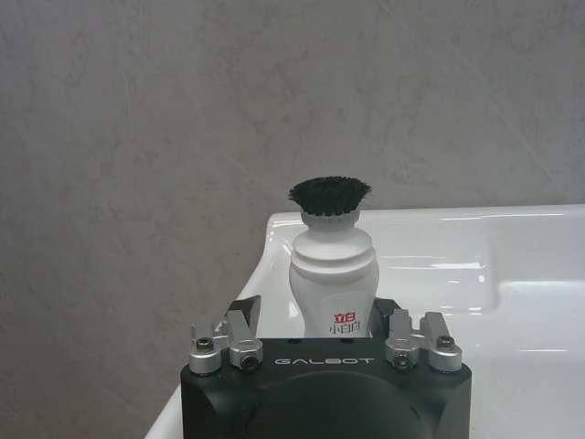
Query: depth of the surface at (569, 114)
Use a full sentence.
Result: From the lens, the surface at (569, 114) is about 0.309 m away.
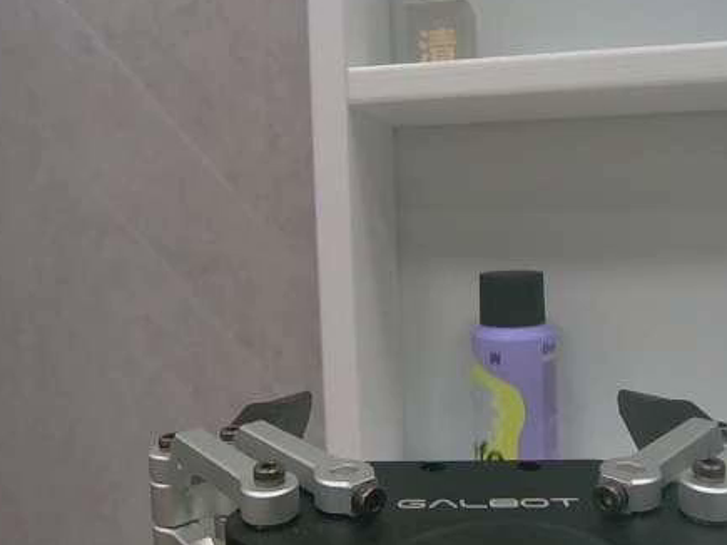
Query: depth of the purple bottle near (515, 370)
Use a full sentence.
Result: From the lens, the purple bottle near (515, 370) is about 0.323 m away.
